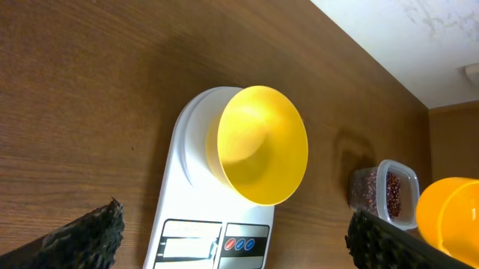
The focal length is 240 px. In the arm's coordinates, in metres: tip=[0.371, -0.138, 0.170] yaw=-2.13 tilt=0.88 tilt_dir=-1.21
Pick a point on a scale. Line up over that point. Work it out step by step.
Scale: at (212, 231)
Spot straight below the gripper: (130, 198)
Offset right in the picture ≈ 0.083 m
Offset up in the picture ≈ -0.035 m
Picture right, in the arm's axes = (cos(yaw), sin(yaw)) = (cos(-2.13), sin(-2.13)) = (-0.531, -0.848)
Picture up, in the arm's axes = (-sin(yaw), cos(yaw)) = (0.848, -0.531)
Move = offset right * picture right + offset up * picture up = 0.083 * (-0.531, -0.848) + (-0.035) * (0.848, -0.531) = (-0.074, -0.052) m
Target = tip + move = (0.371, -0.138) + (-0.074, -0.052) = (0.297, -0.190) m
Distance to move = sqrt((-0.074)^2 + (-0.052)^2) = 0.090 m
Lined up before the move (within 0.02 m)? 0.090 >= 0.02, so no
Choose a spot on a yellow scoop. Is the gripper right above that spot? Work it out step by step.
Yellow scoop: at (257, 140)
Spot straight below the gripper: (130, 198)
Offset right in the picture ≈ 0.127 m
Offset up in the picture ≈ 0.067 m
Picture right, in the arm's axes = (cos(yaw), sin(yaw)) = (cos(-2.13), sin(-2.13)) = (-0.531, -0.848)
Picture up, in the arm's axes = (-sin(yaw), cos(yaw)) = (0.848, -0.531)
Move = offset right * picture right + offset up * picture up = 0.127 * (-0.531, -0.848) + 0.067 * (0.848, -0.531) = (-0.011, -0.143) m
Target = tip + move = (0.371, -0.138) + (-0.011, -0.143) = (0.360, -0.281) m
Distance to move = sqrt((-0.011)^2 + (-0.143)^2) = 0.143 m
Lined up (within 0.02 m)? 0.143 >= 0.02, so no
